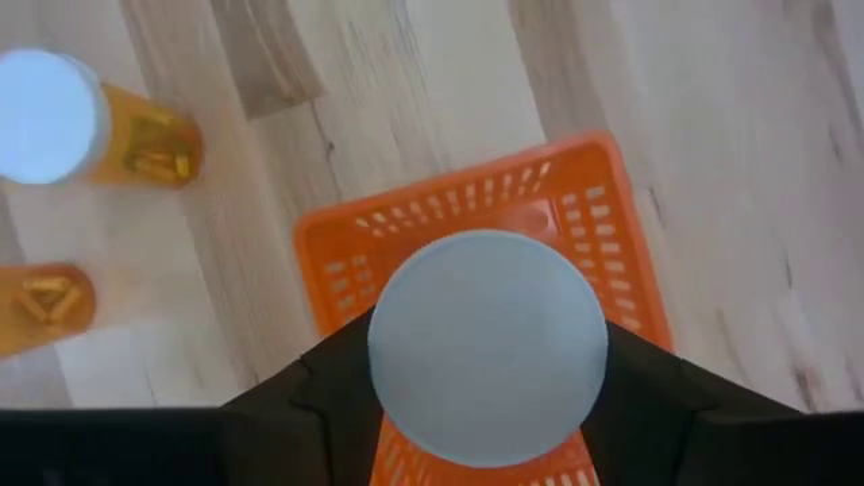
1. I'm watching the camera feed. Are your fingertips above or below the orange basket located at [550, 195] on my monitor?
The fingertips appear below the orange basket located at [550, 195] in the image.
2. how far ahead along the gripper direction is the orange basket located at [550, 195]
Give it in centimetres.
Around 8.9cm to go.
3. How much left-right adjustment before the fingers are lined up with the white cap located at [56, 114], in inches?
That's 5.4in left.
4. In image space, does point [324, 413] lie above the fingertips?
No.
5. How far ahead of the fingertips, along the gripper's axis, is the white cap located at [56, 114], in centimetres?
Roughly 5.4cm ahead of the tips.
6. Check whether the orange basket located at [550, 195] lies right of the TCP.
Yes
